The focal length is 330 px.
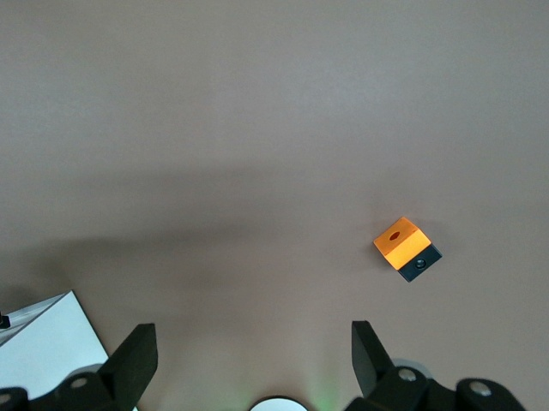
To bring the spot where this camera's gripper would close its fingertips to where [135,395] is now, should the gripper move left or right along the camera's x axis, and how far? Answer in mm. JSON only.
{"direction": "left", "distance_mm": 42}

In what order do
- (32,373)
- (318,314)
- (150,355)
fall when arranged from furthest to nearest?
(318,314) > (32,373) > (150,355)

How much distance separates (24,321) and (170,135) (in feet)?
1.308

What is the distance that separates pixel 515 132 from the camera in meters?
0.551

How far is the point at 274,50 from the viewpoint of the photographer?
52.9 centimetres

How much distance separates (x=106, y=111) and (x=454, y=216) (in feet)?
2.075

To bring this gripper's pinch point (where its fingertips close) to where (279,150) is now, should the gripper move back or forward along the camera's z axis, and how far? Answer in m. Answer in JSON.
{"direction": "forward", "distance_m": 0.405}

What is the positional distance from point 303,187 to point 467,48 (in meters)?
0.341

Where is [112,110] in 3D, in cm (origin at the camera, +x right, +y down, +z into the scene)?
(-27.8, -16.3, 55.9)

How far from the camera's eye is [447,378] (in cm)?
67.4

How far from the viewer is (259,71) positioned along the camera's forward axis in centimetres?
53.8

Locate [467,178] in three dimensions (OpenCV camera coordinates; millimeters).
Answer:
(332, -49, 573)

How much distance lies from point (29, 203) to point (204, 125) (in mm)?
359

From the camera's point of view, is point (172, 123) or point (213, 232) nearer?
point (172, 123)

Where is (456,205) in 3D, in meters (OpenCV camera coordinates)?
(0.319, -0.002, 0.585)

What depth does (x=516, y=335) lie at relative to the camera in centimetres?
64.6

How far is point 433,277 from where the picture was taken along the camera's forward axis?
0.620 m

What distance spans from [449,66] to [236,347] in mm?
641

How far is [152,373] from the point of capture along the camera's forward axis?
0.147m

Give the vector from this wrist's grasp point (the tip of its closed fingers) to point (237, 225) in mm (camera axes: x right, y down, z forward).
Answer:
(-61, -26, 440)

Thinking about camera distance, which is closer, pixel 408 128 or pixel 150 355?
pixel 150 355

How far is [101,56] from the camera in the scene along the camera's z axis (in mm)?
538

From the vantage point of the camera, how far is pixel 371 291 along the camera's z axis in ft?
2.071

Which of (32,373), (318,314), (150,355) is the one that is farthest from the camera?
(318,314)

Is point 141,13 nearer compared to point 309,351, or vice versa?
point 141,13

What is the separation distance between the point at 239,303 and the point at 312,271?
15.5 cm

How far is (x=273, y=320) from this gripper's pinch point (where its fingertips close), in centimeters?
51.6
